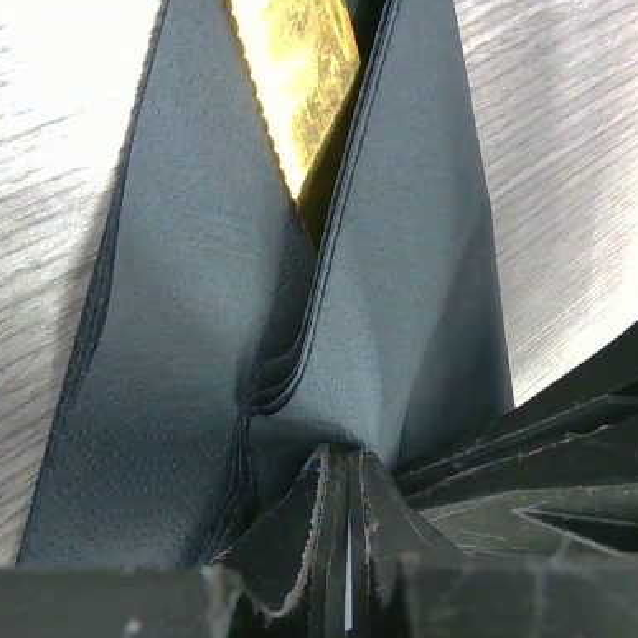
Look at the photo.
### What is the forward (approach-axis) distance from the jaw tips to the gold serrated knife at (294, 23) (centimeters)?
2.7 cm

